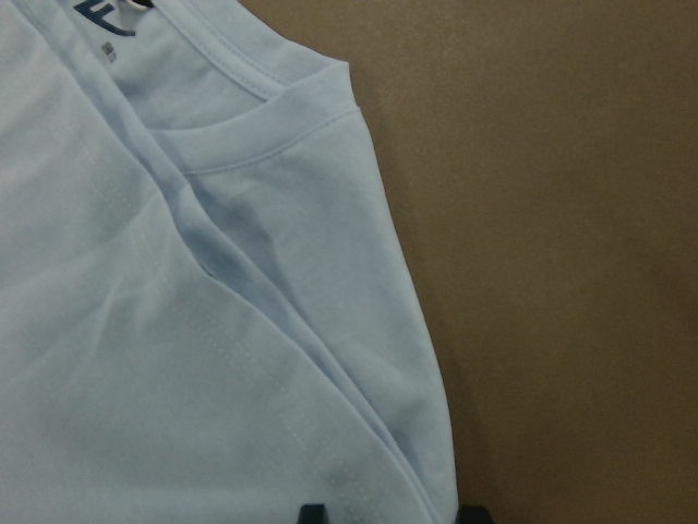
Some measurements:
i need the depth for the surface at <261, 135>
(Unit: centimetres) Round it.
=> 18 centimetres.
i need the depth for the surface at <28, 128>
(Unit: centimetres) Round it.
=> 20 centimetres.
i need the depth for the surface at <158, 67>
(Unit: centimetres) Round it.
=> 19 centimetres.
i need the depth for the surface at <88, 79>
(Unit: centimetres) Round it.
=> 20 centimetres.
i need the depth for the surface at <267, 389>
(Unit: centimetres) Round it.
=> 16 centimetres.
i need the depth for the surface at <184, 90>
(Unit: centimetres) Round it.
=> 19 centimetres.
